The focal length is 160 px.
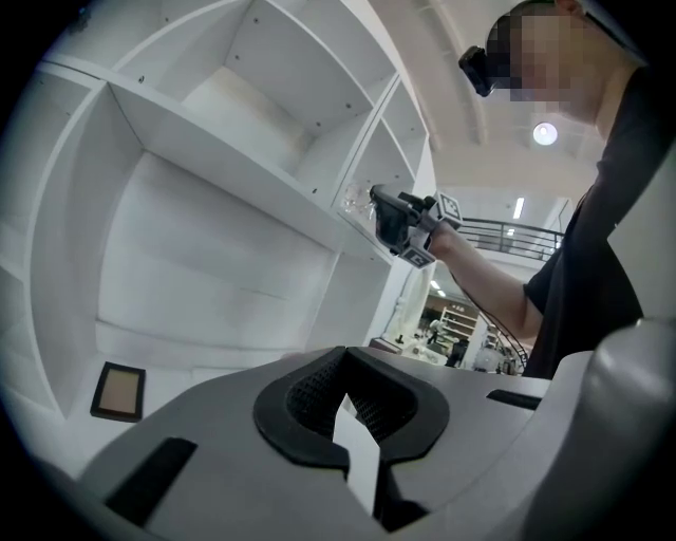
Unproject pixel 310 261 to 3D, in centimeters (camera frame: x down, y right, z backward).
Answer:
(-3.1, -11.2, -56.1)

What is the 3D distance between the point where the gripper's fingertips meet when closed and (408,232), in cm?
23.9

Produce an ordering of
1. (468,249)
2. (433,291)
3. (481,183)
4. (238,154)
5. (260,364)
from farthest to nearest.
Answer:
(433,291)
(481,183)
(260,364)
(468,249)
(238,154)

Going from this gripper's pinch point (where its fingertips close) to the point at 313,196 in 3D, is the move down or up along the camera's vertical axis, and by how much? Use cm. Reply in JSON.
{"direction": "up", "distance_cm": 17.7}

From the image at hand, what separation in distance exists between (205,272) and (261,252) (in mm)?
163

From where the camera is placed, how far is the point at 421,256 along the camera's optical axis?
27.4 centimetres

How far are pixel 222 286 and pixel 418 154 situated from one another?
81.6 cm

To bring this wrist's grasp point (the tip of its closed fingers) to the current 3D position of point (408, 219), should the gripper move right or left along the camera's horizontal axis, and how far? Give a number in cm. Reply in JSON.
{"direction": "right", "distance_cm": 12.3}

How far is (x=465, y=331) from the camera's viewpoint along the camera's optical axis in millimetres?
3474

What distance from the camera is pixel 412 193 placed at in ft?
1.62

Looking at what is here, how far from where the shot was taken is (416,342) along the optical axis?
1326 mm

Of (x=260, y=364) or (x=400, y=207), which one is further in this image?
(x=260, y=364)

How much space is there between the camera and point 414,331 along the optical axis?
1.70 metres

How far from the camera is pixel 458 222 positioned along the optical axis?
10.58 inches

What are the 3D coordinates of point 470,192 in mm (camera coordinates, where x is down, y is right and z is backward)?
(-2044, 3395, -3297)

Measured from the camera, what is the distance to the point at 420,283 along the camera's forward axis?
5.174ft

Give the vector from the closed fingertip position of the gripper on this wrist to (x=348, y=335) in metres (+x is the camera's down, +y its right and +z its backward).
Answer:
(0.165, 0.014, -0.402)

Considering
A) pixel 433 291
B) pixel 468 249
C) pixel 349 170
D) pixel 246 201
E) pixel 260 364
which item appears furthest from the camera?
pixel 433 291

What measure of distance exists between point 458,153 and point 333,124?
16.678 feet

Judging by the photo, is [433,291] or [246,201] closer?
[246,201]

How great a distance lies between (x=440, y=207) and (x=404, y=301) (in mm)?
1025

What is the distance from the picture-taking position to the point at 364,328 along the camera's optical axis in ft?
1.59

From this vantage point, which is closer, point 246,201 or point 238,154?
point 238,154

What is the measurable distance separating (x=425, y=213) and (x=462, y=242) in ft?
0.29

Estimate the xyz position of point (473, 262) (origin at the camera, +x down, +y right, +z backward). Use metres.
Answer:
(-0.014, 0.242, -0.245)

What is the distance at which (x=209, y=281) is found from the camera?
0.35 meters

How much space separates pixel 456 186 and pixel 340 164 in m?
4.98
